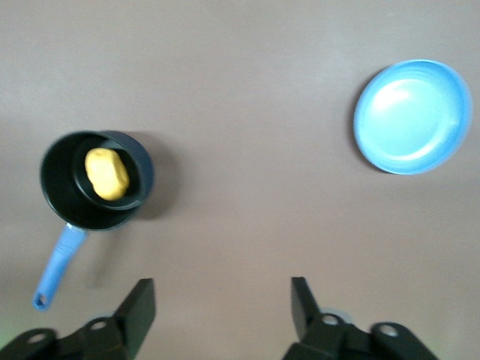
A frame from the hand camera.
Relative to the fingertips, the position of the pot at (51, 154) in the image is higher.
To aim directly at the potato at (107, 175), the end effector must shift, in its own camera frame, up.
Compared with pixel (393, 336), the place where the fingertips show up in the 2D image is higher.
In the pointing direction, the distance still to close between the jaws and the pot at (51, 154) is 314 mm.
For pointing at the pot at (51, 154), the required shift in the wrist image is up.
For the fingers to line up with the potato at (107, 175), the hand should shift 218 mm to the left.
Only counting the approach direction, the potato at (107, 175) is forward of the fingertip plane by 343 mm.
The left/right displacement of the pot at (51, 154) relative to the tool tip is 294 mm to the left.
